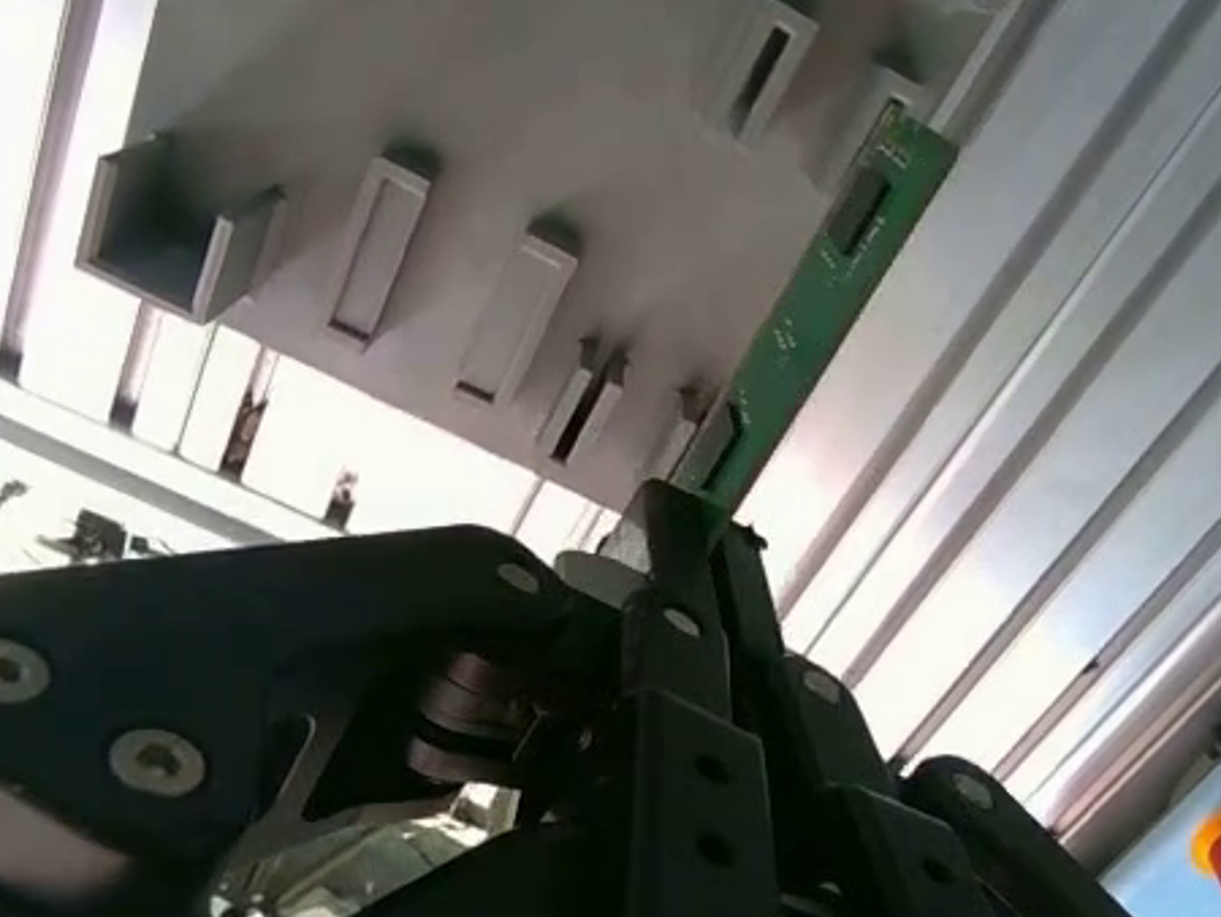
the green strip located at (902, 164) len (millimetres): 60
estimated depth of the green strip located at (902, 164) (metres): 0.15
